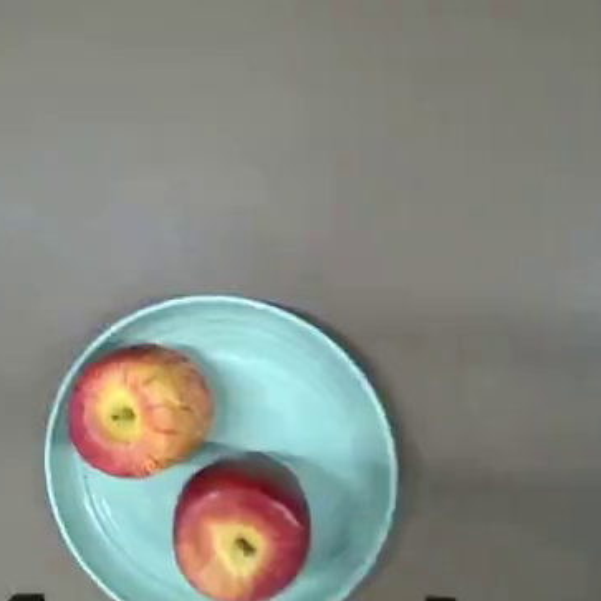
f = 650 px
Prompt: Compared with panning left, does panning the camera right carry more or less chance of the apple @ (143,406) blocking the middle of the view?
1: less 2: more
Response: 1

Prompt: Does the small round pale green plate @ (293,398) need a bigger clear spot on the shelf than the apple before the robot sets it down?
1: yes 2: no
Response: 1

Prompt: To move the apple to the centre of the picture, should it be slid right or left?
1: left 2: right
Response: 2

